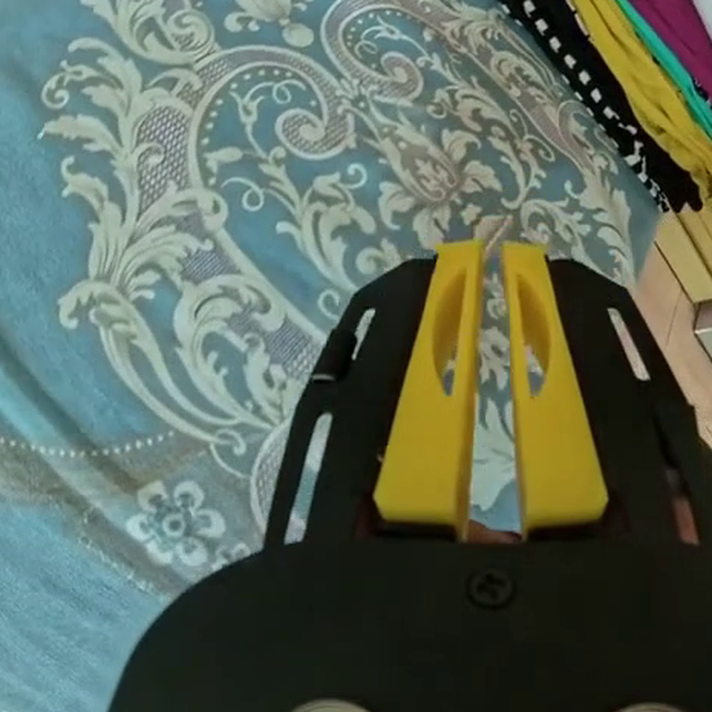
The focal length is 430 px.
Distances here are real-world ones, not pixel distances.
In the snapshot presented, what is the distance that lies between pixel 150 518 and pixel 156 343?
0.104m

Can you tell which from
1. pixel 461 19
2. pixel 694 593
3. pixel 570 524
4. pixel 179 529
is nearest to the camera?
pixel 694 593

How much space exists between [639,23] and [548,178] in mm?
217

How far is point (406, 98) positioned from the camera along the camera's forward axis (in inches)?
12.38

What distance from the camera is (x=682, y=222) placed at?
1.329 meters

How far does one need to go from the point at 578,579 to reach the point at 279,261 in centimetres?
25.8

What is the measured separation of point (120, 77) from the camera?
240 millimetres

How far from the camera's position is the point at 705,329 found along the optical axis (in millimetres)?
1609

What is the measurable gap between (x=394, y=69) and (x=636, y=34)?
0.284m

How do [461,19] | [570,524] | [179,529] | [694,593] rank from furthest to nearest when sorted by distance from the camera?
[461,19] > [179,529] > [570,524] > [694,593]

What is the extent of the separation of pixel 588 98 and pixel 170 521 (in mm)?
570

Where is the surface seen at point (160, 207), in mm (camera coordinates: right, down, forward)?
(-127, -84, 253)

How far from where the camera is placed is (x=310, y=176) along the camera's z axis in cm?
28.7

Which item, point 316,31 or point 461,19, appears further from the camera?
point 461,19

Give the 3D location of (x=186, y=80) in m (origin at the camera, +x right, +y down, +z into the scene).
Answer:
(-0.132, -0.179, 0.257)

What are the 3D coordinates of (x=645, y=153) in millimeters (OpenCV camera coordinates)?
(339, -237, 393)

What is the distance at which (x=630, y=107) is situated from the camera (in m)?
0.364

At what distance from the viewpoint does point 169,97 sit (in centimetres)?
25.3

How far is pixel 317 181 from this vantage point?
28.9cm

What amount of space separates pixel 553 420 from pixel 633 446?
0.050ft

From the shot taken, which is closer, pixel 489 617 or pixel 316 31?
pixel 489 617

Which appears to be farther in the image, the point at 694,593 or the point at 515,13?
the point at 515,13

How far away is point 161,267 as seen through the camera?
0.254 metres
